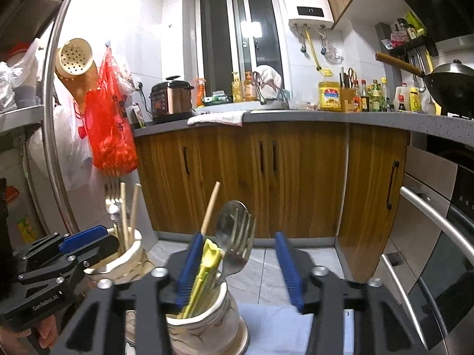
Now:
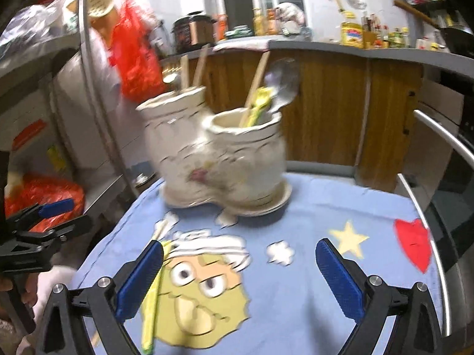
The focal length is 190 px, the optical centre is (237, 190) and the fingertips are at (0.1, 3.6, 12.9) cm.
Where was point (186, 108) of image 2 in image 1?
[122, 276]
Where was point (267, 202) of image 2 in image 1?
[224, 350]
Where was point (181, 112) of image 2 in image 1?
[118, 279]
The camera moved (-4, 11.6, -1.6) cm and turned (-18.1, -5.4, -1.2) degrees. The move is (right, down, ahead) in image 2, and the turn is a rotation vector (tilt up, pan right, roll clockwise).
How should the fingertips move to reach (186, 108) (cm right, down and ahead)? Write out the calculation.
Match in image 1: (122, 276)
Lens distortion: too large to triangulate
Estimated depth ≈ 18.3 cm
Right of the camera ≈ -5.4 cm
Down from the camera ≈ -8.6 cm
Offset = (right, down, depth) − fingertips = (-5.4, -8.6, 18.3) − (0.1, 3.6, 12.9) = (-5.5, -12.2, 5.4) cm
Would the fingertips close on that exact spot? no
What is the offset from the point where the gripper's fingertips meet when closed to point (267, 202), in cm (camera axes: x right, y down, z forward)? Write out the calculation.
Match in image 1: (224, 350)
Lens distortion: too large to triangulate
Estimated depth ≈ 22.3 cm
Right of the camera = (x − centre x) × depth / focal length = (267 − 237) × 22.3 / 190 = 3.5 cm
Down from the camera = (y − centre y) × depth / focal length = (202 − 190) × 22.3 / 190 = 1.4 cm
Offset = (right, down, depth) − fingertips = (3.5, 1.4, 22.3) − (0.1, 3.6, 12.9) = (3.4, -2.2, 9.4) cm
Would the fingertips close on that exact spot? no
